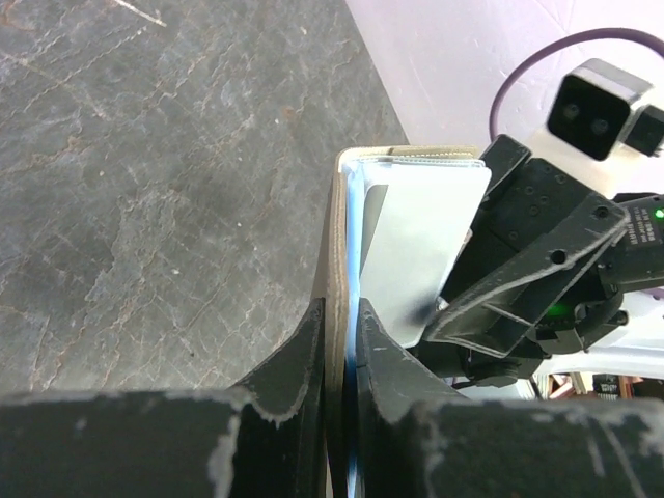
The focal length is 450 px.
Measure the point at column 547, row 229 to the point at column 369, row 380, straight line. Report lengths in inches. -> around 8.0 in
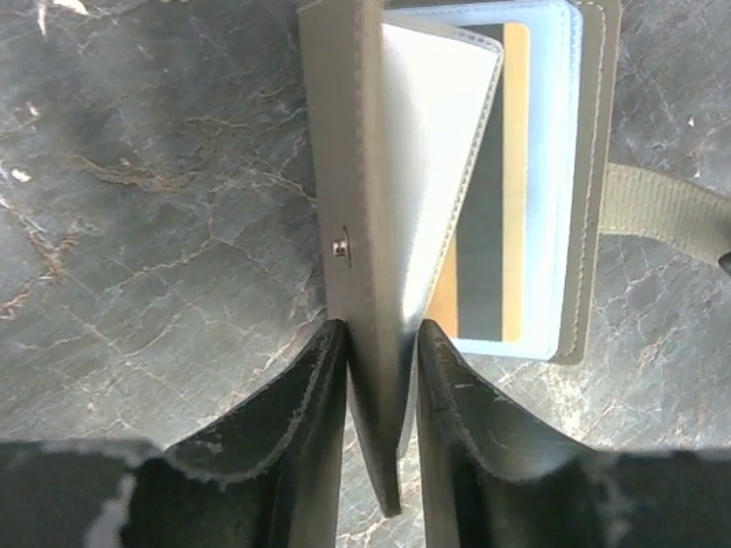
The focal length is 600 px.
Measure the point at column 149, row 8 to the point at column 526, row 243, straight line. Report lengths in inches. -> around 4.3 in
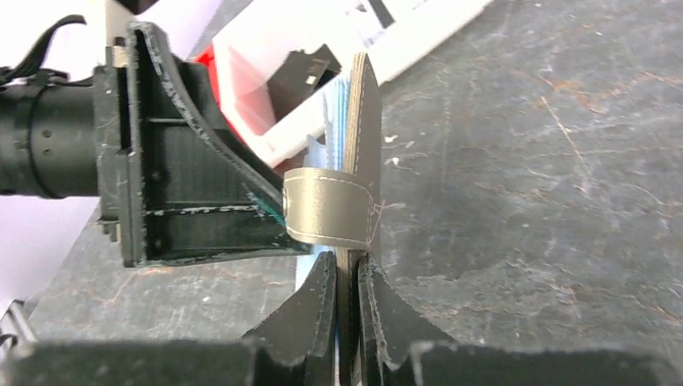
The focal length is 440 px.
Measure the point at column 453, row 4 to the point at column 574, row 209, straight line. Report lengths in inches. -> around 7.5 in
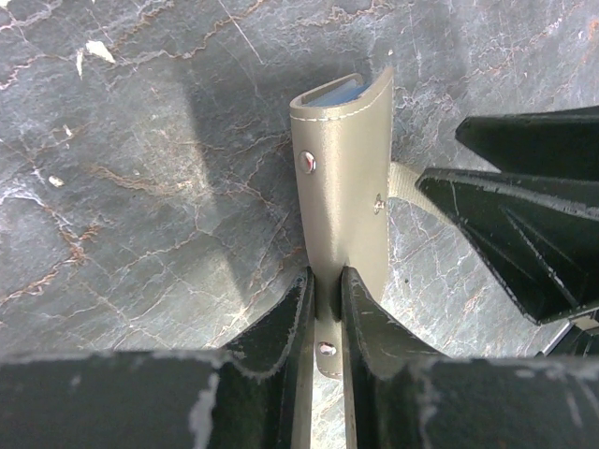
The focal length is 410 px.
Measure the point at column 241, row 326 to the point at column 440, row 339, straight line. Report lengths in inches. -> around 5.9 in
